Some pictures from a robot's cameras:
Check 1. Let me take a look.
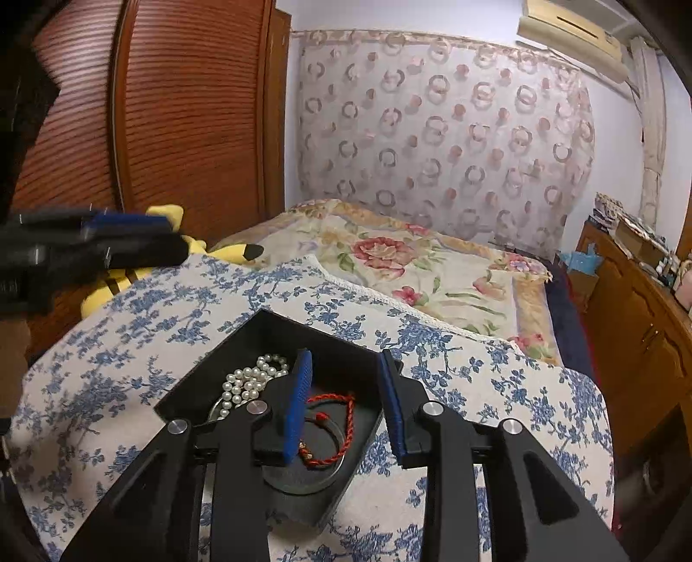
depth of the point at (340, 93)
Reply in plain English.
The point at (340, 93) is at a depth of 162.2 cm.
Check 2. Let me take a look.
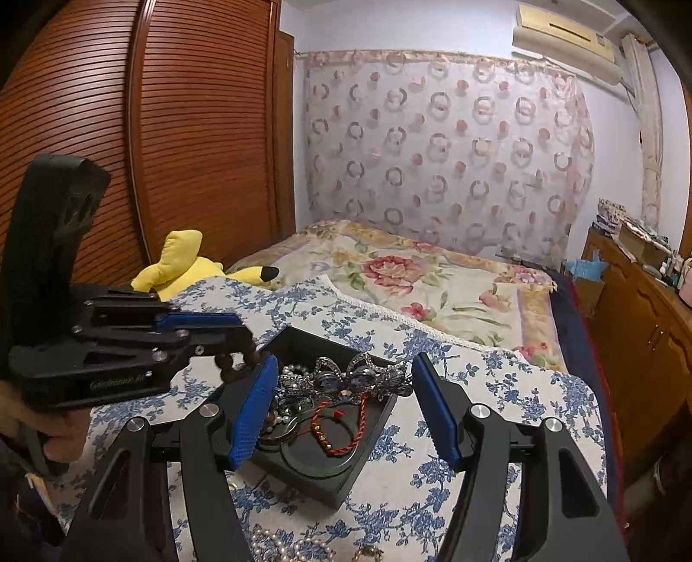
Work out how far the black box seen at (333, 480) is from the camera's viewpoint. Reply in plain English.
The distance from the camera to the black box seen at (333, 480) is 18.0 cm.
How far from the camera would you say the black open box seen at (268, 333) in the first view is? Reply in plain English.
Looking through the camera, the black open box seen at (268, 333) in the first view is about 22.7 cm away.
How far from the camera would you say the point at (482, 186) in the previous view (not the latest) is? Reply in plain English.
The camera is separated from the point at (482, 186) in the previous view (not the latest) by 161.8 cm.
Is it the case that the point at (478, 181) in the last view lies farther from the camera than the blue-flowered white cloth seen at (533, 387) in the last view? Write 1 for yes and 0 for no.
1
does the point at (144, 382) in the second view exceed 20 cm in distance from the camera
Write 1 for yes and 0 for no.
0
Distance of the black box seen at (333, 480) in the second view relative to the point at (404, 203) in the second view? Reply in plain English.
The real-world distance between the point at (404, 203) in the second view and the black box seen at (333, 480) in the second view is approximately 202.0 cm.
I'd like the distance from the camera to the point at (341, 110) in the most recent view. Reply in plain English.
The depth at the point at (341, 110) in the most recent view is 176.3 cm.
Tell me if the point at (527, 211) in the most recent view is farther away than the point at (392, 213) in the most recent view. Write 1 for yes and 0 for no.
0
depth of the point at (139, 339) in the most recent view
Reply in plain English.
In camera coordinates, the point at (139, 339) in the most recent view has a depth of 9.3 cm.
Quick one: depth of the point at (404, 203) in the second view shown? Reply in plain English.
In camera coordinates, the point at (404, 203) in the second view shown has a depth of 195.5 cm.
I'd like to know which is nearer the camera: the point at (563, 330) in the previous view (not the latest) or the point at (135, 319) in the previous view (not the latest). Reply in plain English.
Of the point at (563, 330) in the previous view (not the latest) and the point at (135, 319) in the previous view (not the latest), nearest the camera position is the point at (135, 319) in the previous view (not the latest).
